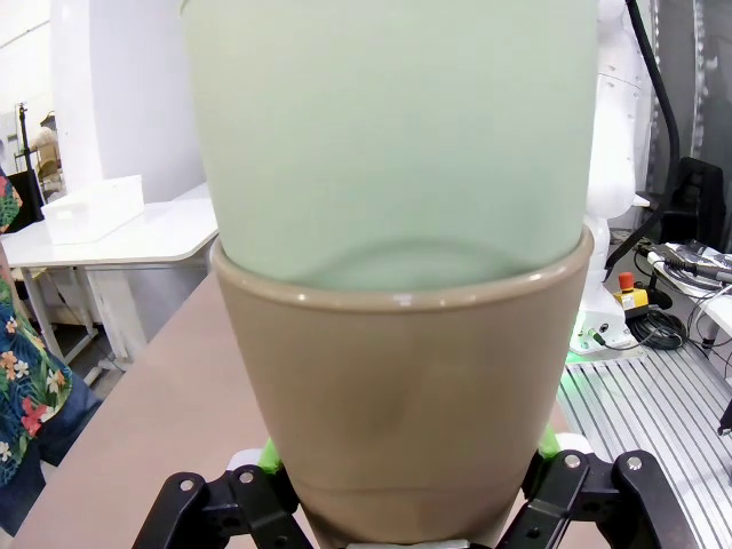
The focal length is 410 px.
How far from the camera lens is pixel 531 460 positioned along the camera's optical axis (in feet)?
0.330

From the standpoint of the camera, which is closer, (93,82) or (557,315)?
(557,315)

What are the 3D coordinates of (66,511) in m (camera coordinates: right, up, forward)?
(-0.322, -0.247, 0.310)

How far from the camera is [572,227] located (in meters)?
0.070

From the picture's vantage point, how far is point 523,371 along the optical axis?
0.073 meters

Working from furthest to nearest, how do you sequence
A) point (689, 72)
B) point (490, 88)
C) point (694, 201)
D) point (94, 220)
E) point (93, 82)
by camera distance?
point (689, 72) → point (694, 201) → point (93, 82) → point (94, 220) → point (490, 88)

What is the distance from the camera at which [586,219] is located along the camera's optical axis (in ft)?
2.279

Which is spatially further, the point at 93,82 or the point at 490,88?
the point at 93,82

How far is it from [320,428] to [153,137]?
91.31 inches

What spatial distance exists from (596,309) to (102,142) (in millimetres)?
1930

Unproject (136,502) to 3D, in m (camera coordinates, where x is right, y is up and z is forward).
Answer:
(-0.239, -0.229, 0.341)

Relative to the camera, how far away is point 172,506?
81 mm

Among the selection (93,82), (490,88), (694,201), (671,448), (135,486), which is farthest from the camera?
(694,201)

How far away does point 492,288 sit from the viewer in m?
0.064

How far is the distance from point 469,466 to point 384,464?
18mm

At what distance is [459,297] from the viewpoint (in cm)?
6.3

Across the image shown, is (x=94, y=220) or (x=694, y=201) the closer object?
(x=94, y=220)

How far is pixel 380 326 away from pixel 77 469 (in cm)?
50.6

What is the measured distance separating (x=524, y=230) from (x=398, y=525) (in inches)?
2.97

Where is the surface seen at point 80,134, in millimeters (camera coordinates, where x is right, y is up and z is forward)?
(-1263, 648, 1443)

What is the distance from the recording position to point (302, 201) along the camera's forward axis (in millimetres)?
62

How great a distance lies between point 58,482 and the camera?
345mm

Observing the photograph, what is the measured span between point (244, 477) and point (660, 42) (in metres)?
4.284
